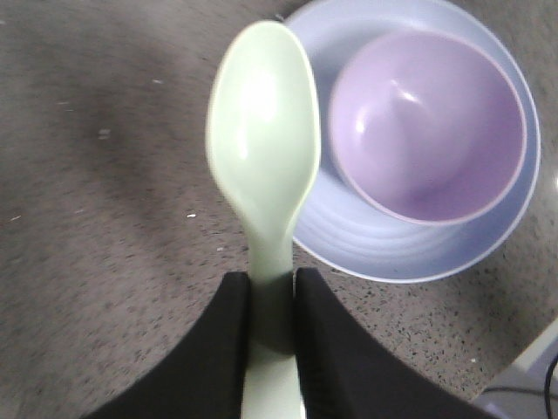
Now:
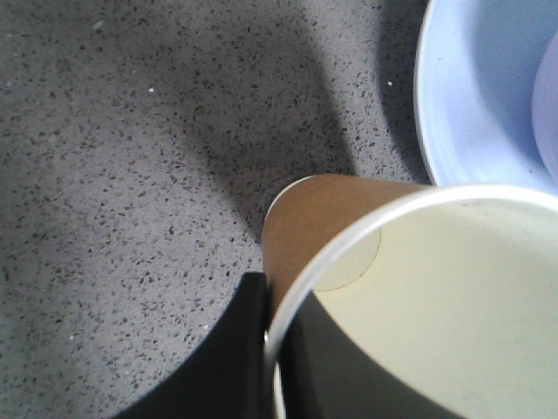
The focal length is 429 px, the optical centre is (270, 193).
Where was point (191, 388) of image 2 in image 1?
on the gripper
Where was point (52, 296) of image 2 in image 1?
[30, 376]
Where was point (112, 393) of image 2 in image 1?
out of view
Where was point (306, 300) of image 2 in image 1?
on the gripper
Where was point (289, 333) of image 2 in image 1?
on the gripper
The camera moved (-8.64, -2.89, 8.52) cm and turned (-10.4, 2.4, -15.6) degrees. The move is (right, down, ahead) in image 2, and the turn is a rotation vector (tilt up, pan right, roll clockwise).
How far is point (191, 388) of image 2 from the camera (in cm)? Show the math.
Same point in image 1: it moves with the camera, so can't triangulate
Depth ≈ 6.6 cm
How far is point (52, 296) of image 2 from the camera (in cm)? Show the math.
Same point in image 1: (30, 376)
Lens distortion: small
Corrected for the turn = (30, 376) rotated by (10.4, -2.4, 15.6) degrees = (-12, 224)
Parallax in y = 224 − 296 = -72 px
Pixels from centre = 224 − 193 = 31 px
Depth = (focal length × move down − pixels from centre × move ahead) ÷ parallax = (429 × (-2.89) − 31 × 8.52) ÷ (-72) = (-1239.81 − 264.12) ÷ (-72) = -1503.93 ÷ (-72) = 20.9 cm
